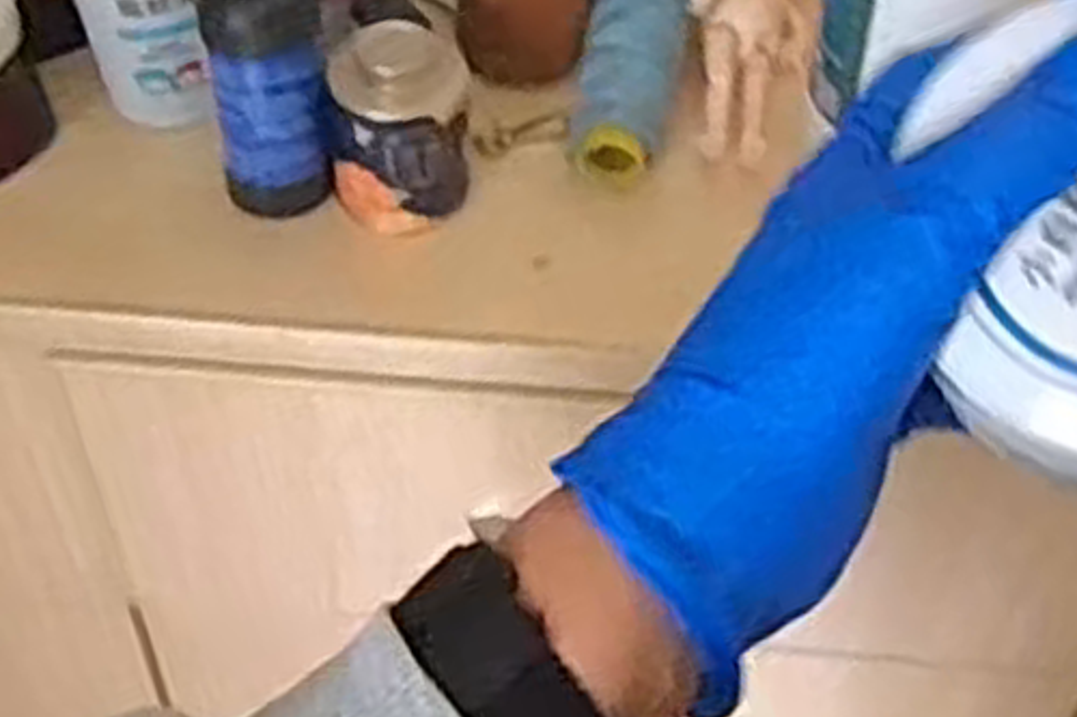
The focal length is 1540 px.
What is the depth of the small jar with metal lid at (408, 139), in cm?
52.7
